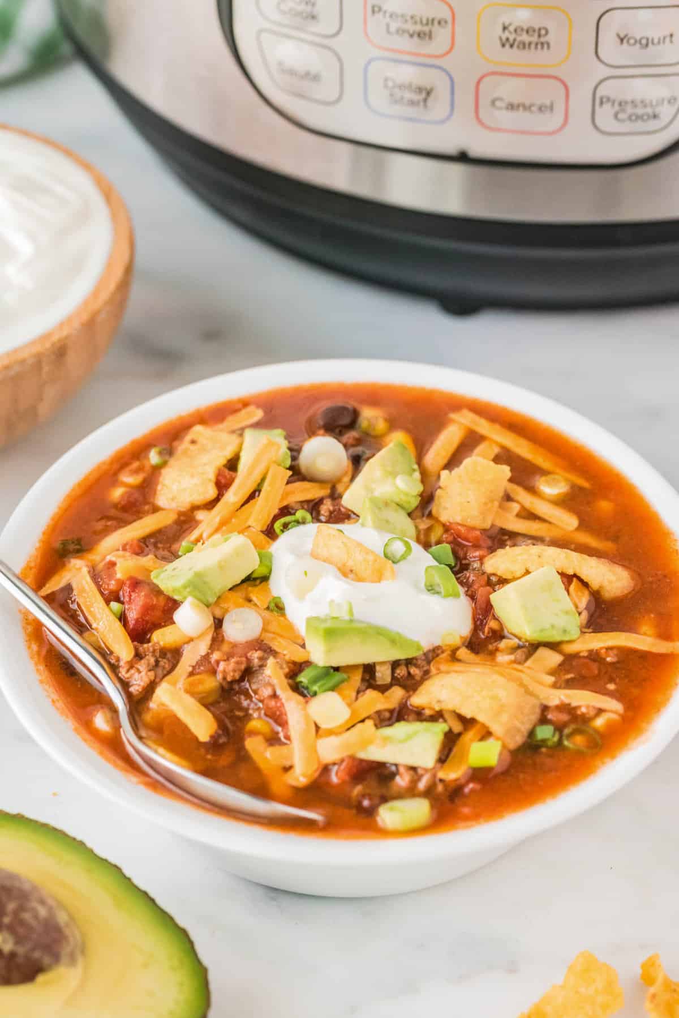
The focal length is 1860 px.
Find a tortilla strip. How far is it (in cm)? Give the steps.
Pixel: (563, 563)
Opposite edges: (490, 555), (634, 581)
Size in the image = sqrt((634 - 490)^2 + (581 - 555)^2) = 146 px
True size: about 3.5 cm
Distance from the camera = focal length * true size / size in the image = 1860 * 3.5 / 146 = 44.6 cm
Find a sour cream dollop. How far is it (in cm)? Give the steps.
Pixel: (364, 597)
Opposite edges: (273, 562), (471, 619)
Size in the image = sqrt((471 - 273)^2 + (619 - 562)^2) = 206 px
True size: about 4.8 cm
Distance from the camera = focal length * true size / size in the image = 1860 * 4.8 / 206 = 43.3 cm
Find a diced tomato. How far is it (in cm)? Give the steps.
Pixel: (145, 608)
Opposite edges: (136, 576), (150, 635)
Size in the image = sqrt((150 - 136)^2 + (635 - 576)^2) = 61 px
True size: about 1.4 cm
Distance from the camera = focal length * true size / size in the image = 1860 * 1.4 / 61 = 42.7 cm
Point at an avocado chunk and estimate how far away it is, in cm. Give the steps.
Pixel: (354, 642)
Opposite edges: (305, 637), (421, 649)
Size in the image = sqrt((421 - 305)^2 + (649 - 637)^2) = 117 px
True size: about 2.6 cm
Distance from the camera = focal length * true size / size in the image = 1860 * 2.6 / 117 = 41.3 cm
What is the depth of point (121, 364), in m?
0.584
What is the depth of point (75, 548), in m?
0.455
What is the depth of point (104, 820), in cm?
44.4
